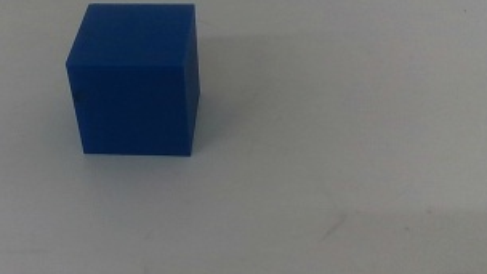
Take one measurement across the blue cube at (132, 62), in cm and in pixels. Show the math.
Physical span ≈ 7.0 cm
Opposite edges: (132, 5), (132, 154)
Apparent span = 154 - 5 = 149 px
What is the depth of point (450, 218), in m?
0.29
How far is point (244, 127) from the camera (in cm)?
34.6
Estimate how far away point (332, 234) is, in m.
0.29
